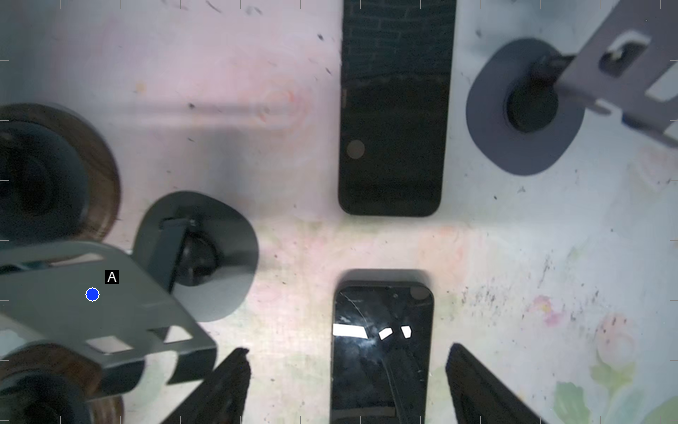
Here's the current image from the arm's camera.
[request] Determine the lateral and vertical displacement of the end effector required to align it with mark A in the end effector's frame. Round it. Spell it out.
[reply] left eight centimetres, up three centimetres
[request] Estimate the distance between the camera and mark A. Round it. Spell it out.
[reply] eight centimetres
